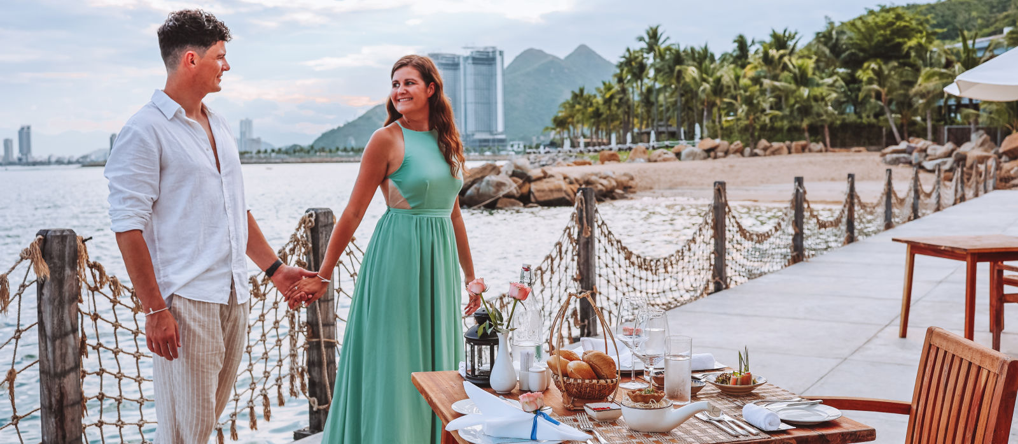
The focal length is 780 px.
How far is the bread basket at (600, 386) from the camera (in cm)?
191.8
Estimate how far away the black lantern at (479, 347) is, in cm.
214.8
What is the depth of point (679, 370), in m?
1.919
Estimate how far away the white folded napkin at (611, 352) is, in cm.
232.6
